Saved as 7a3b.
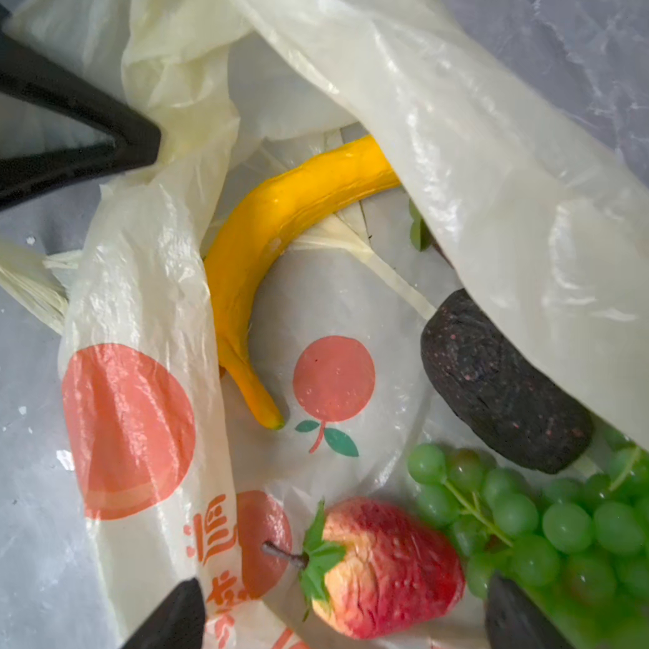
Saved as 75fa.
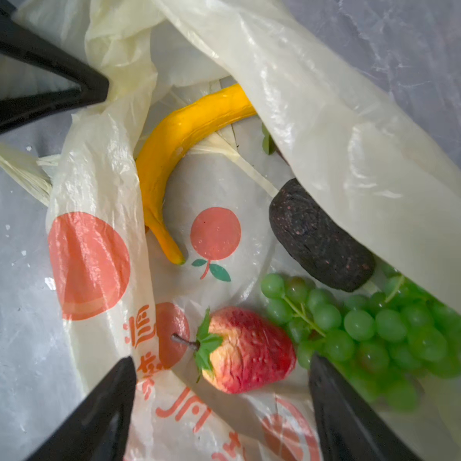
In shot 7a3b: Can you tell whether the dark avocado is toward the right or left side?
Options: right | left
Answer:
right
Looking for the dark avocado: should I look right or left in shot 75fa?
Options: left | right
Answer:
right
